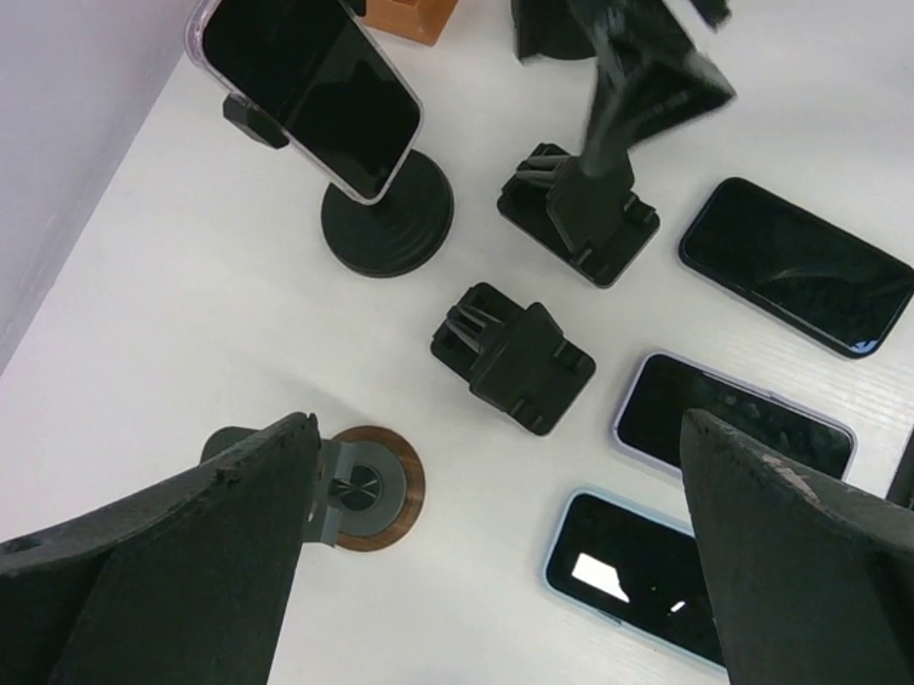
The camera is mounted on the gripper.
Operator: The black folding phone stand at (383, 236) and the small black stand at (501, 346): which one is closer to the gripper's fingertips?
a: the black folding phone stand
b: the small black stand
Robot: b
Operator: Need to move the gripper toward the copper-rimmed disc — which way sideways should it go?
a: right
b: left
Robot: b
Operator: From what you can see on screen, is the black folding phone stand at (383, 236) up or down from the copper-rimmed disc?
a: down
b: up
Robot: b
